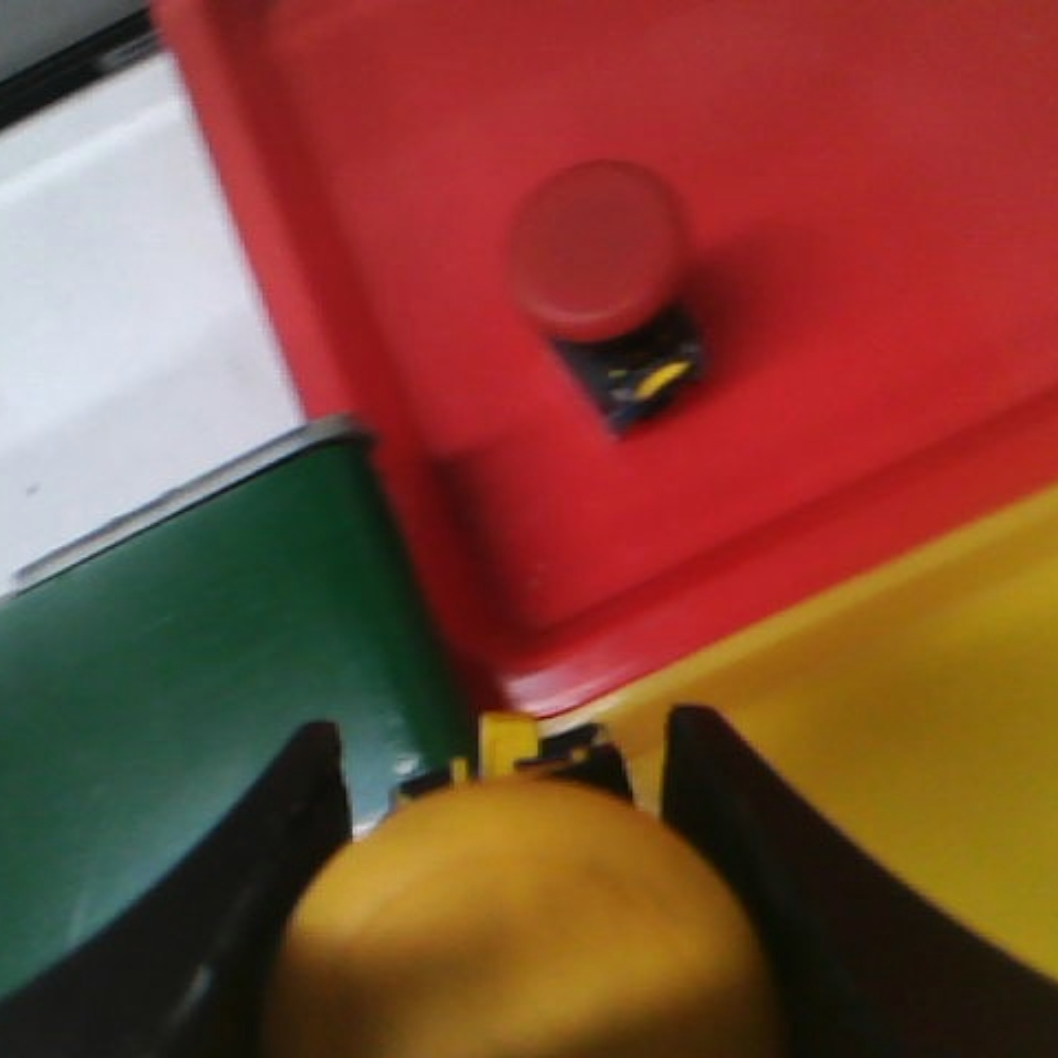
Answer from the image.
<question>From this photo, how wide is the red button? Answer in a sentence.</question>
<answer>A gripper closing on the red button needs an opening of about 1.5 in.</answer>
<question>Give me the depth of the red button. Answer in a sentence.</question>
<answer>Relative to the camera, the red button sits at a depth of 8.8 in.</answer>
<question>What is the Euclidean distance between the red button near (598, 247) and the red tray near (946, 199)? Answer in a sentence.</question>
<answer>The straight-line distance between the red button near (598, 247) and the red tray near (946, 199) is 4.9 in.</answer>
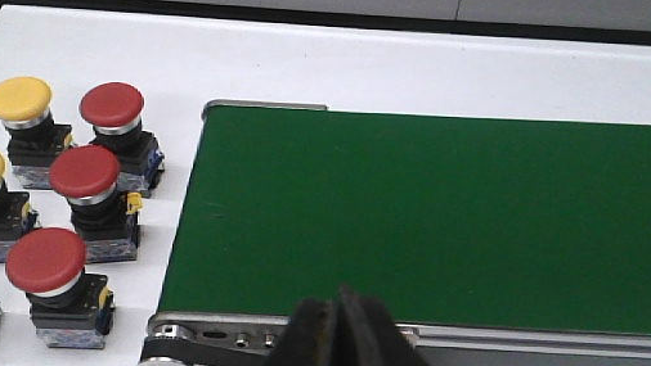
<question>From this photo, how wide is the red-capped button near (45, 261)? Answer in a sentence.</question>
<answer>A gripper closing on the red-capped button near (45, 261) needs an opening of about 1.5 in.</answer>
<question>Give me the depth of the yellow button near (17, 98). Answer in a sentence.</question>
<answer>Relative to the camera, the yellow button near (17, 98) sits at a depth of 15.4 in.</answer>
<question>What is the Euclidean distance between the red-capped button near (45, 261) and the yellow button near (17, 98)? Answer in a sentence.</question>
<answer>The straight-line distance between the red-capped button near (45, 261) and the yellow button near (17, 98) is 5.1 in.</answer>
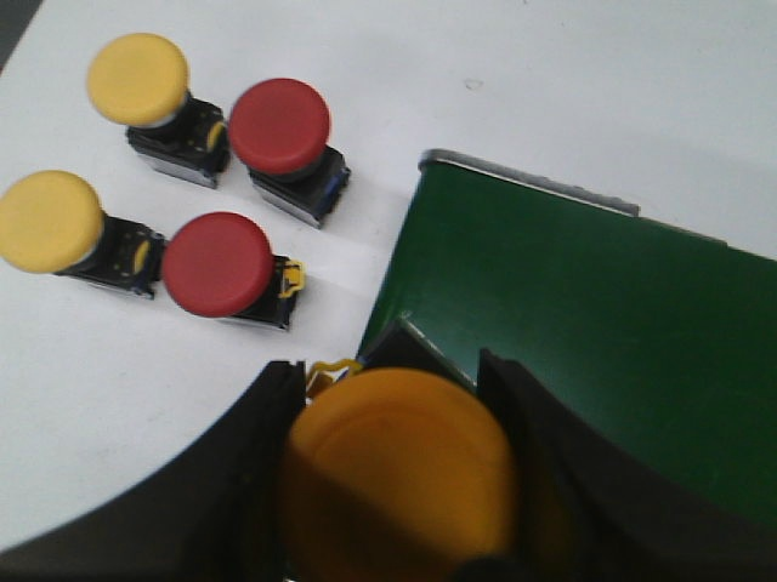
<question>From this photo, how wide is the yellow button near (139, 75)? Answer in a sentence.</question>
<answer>A gripper closing on the yellow button near (139, 75) needs an opening of about 1.4 in.</answer>
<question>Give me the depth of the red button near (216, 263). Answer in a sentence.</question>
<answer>Relative to the camera, the red button near (216, 263) sits at a depth of 8.1 in.</answer>
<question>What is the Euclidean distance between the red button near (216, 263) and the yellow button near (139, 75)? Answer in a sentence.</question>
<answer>The straight-line distance between the red button near (216, 263) and the yellow button near (139, 75) is 3.1 in.</answer>
